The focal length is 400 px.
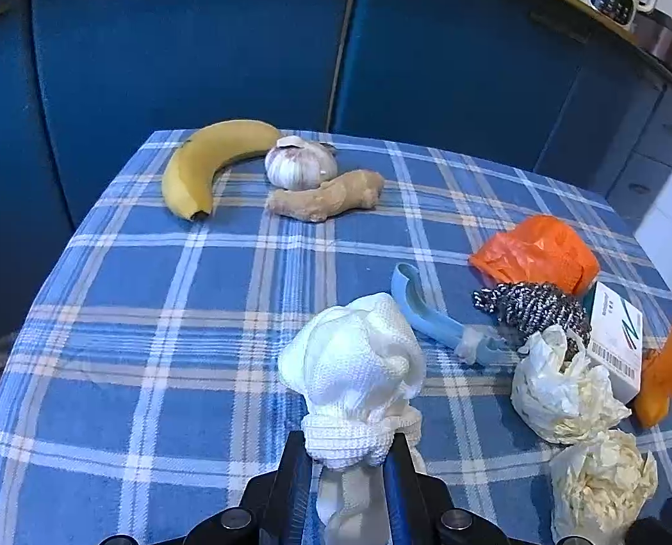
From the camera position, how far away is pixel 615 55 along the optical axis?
1.857ft

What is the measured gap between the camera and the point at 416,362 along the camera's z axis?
10.4 centimetres

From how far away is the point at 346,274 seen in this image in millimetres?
243

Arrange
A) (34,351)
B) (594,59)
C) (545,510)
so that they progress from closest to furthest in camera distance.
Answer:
(545,510)
(34,351)
(594,59)

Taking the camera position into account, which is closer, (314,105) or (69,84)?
(69,84)

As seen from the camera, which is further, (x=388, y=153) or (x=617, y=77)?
(x=617, y=77)

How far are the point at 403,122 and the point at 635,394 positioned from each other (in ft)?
1.629

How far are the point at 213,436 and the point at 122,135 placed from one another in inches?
16.67

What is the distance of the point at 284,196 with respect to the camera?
26.9cm

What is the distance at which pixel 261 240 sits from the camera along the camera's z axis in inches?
10.08

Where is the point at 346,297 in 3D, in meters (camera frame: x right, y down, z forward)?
(0.006, 0.015, 0.229)

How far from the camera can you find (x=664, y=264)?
1.067 meters

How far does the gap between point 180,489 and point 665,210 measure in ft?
5.074

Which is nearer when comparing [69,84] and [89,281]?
[89,281]

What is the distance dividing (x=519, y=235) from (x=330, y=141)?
0.677 ft

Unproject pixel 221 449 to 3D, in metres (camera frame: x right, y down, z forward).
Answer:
(-0.050, 0.074, 0.153)

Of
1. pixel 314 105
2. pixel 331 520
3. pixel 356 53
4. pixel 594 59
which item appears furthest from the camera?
pixel 594 59

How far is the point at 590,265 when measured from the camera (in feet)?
0.754

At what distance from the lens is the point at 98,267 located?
22.2cm

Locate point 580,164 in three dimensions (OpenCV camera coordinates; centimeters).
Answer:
(56.3, -28.1, 78.2)

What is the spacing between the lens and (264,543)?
0.211 feet

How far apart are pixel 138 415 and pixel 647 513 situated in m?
0.282

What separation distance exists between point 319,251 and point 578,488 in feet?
0.653
